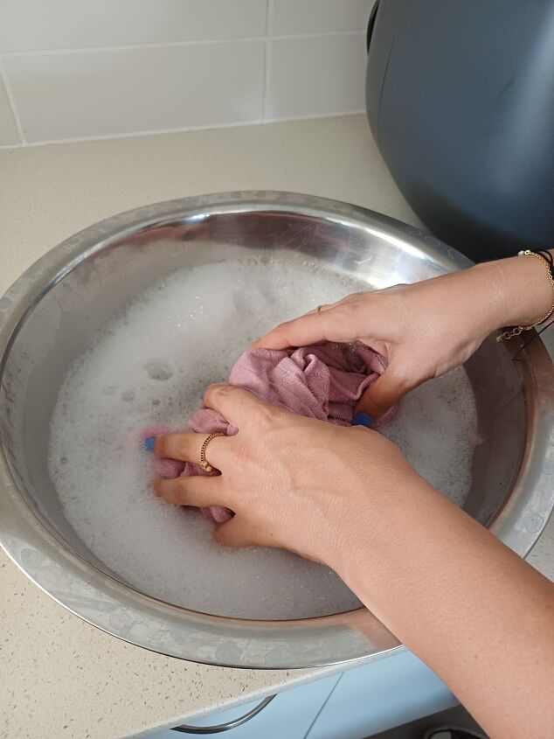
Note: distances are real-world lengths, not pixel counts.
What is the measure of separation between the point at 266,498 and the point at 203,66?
1.84ft

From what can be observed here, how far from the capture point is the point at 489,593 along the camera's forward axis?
0.31 metres

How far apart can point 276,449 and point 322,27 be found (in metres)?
0.58

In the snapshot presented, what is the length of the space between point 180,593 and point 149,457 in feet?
0.42

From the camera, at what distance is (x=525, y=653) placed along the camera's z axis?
0.30 m

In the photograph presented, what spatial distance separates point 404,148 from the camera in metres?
0.61

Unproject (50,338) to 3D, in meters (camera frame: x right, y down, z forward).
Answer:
(-0.20, -0.03, 0.57)

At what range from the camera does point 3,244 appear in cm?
66

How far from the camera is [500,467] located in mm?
525

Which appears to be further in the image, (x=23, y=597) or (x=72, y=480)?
(x=72, y=480)

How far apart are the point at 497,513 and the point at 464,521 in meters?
0.12

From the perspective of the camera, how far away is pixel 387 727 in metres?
0.85

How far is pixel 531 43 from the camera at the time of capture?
464 millimetres

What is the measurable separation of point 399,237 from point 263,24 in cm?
31

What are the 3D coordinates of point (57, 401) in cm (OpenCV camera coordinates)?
(-19, 3, 57)

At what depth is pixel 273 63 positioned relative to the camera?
2.56 ft

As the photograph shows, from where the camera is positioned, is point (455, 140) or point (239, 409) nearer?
point (239, 409)

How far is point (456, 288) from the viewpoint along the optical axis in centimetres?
51

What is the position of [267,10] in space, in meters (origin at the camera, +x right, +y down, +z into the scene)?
(-0.01, -0.41, 0.73)

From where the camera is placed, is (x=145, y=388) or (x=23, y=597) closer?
(x=23, y=597)

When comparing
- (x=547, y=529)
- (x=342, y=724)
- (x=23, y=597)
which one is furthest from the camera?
(x=342, y=724)

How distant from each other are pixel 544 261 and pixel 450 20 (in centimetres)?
21

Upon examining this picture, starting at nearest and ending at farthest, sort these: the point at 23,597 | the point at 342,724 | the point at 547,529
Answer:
1. the point at 23,597
2. the point at 547,529
3. the point at 342,724
